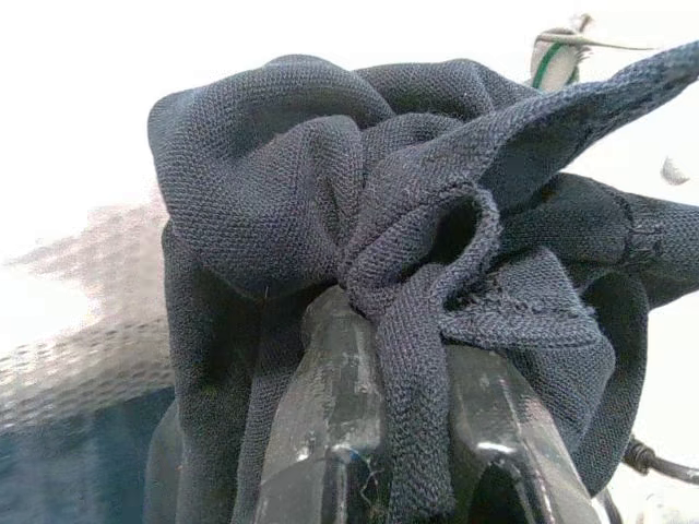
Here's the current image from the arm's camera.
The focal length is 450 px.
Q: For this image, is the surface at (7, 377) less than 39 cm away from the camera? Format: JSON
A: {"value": true}
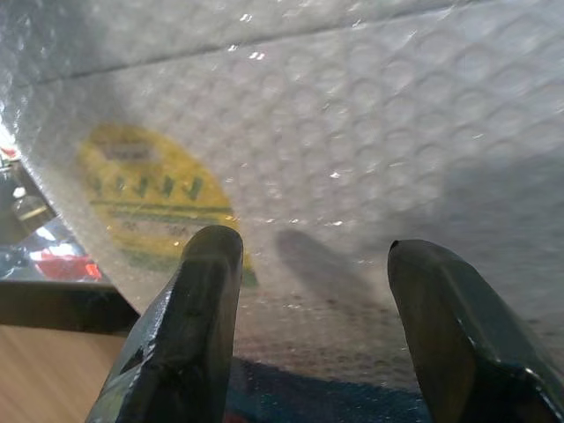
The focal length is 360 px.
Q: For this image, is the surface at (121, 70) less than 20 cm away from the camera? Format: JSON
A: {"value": true}
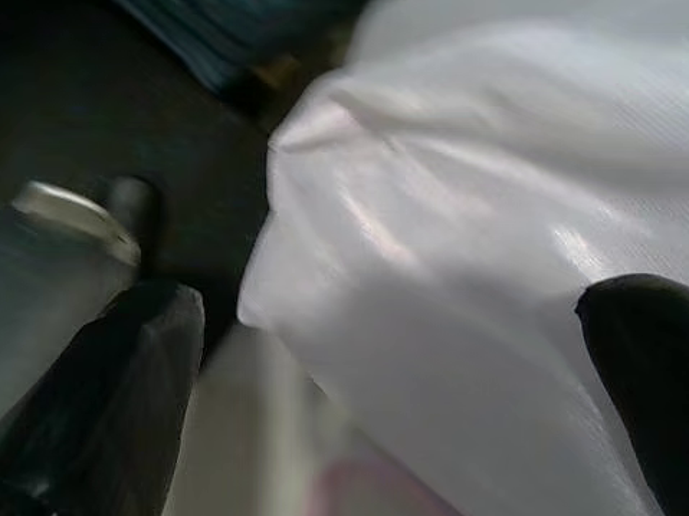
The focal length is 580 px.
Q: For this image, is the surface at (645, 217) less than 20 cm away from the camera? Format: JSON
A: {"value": true}
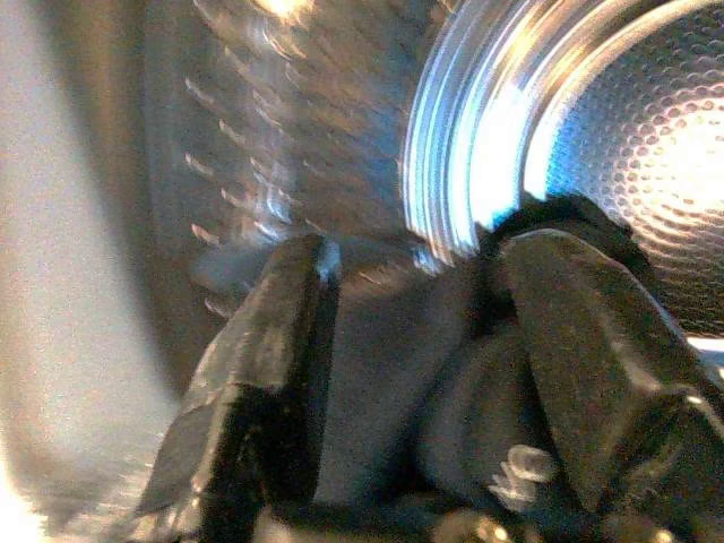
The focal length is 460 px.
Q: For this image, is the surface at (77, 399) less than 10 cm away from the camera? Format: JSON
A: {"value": false}
